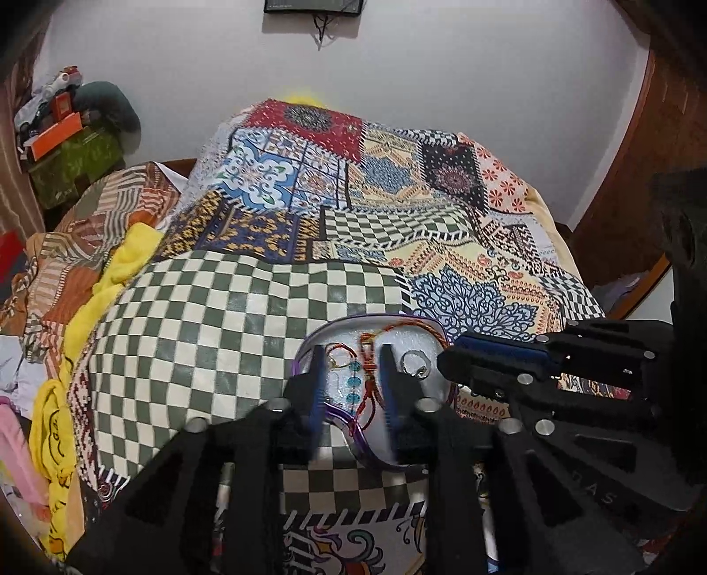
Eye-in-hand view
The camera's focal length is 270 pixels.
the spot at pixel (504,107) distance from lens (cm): 105
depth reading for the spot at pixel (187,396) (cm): 13
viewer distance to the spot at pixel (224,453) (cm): 6
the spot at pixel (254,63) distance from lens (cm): 85
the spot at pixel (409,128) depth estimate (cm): 118
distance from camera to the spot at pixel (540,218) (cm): 51
